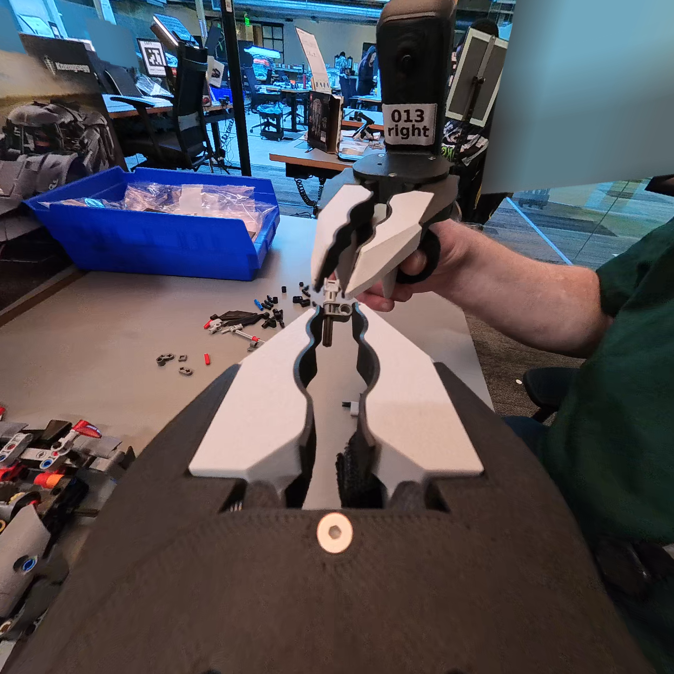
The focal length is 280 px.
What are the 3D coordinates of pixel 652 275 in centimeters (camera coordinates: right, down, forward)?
(28.1, -5.5, 25.2)

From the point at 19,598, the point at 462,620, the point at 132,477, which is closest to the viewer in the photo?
the point at 462,620

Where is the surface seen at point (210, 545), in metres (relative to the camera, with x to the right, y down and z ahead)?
(-0.021, 0.035, 0.048)

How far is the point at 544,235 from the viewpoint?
2.80 metres

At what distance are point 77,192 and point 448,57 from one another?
1.767 ft

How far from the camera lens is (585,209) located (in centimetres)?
349.6

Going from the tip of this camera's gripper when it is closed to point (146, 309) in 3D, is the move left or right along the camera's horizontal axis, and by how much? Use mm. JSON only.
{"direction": "left", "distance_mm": 258}

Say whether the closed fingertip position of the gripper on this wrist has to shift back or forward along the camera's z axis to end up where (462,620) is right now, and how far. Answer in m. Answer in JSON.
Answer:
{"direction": "back", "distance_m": 0.112}

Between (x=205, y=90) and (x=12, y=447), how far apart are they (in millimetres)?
3493

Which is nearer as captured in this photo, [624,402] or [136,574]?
[136,574]

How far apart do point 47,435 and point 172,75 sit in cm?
320.0

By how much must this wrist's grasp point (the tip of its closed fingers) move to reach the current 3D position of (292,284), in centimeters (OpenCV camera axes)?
(-7.2, -6.9, 30.6)

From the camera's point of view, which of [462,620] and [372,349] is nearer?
[462,620]

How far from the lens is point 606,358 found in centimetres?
26.3

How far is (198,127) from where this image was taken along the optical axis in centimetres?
216.0

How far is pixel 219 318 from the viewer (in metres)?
0.38

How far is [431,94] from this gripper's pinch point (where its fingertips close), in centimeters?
16.4

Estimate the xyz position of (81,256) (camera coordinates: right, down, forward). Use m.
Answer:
(-0.377, -0.120, 0.419)

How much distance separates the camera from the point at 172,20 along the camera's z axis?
2278 millimetres

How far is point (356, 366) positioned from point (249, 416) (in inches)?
10.34

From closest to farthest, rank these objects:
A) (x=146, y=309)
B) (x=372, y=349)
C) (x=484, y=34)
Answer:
(x=372, y=349) < (x=146, y=309) < (x=484, y=34)

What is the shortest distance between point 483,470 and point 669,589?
23.1 cm

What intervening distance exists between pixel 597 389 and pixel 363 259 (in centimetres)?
26.6

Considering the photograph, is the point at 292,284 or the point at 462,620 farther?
the point at 292,284

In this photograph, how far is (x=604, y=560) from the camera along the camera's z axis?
19.8 cm

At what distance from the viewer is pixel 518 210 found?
3.36m

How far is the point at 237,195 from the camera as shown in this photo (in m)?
0.52
